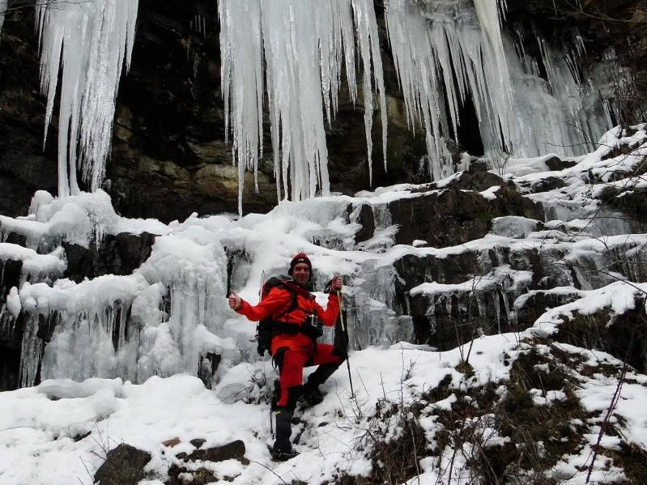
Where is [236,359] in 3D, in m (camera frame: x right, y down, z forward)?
(-0.86, 1.15, 4.81)

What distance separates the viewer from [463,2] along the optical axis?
10.1m

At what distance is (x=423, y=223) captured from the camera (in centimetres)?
692

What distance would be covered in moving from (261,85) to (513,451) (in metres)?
6.22

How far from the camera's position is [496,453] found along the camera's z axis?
2434 millimetres

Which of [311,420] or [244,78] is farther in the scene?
[244,78]

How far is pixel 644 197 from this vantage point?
6.46m

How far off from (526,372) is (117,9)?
7719mm

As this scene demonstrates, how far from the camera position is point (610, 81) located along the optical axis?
36.2 feet

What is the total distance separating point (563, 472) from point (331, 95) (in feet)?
28.1

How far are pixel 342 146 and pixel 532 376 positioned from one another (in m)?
8.34

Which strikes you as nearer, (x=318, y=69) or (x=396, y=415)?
(x=396, y=415)

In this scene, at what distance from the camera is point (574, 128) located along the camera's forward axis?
437 inches

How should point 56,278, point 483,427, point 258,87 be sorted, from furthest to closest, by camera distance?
1. point 258,87
2. point 56,278
3. point 483,427

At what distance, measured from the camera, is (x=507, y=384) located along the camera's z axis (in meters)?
2.88

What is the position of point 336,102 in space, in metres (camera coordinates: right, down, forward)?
(0.17, -1.87, 6.51)

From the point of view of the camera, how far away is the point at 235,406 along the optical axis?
3.99m

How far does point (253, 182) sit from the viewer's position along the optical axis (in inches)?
403

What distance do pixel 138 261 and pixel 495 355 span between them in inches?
184

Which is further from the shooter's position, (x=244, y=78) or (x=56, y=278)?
(x=244, y=78)

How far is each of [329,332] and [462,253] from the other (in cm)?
209

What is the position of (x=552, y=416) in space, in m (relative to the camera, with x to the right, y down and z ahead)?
(1.22, 0.93, 2.60)

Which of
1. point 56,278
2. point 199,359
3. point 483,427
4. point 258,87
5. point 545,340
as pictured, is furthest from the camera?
point 258,87
